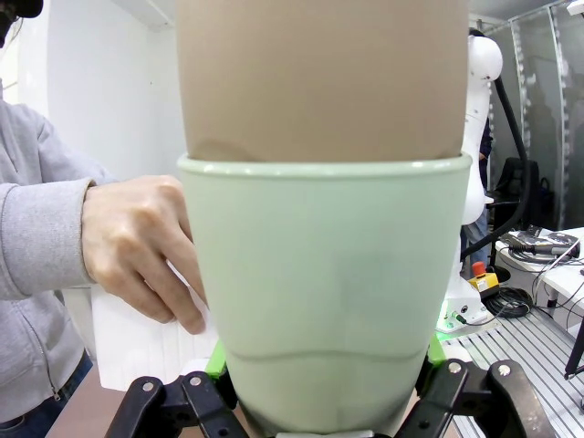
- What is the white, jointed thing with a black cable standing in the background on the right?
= It is a robot arm.
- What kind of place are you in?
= You are in an indoor space that looks like a robotics lab or workshop.
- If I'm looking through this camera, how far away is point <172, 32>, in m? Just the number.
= 2.947
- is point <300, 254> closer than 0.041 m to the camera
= Nope
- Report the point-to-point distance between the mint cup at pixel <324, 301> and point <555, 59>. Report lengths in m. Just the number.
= 3.660
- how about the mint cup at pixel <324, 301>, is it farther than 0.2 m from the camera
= Nope
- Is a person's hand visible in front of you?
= Yes, on the left.
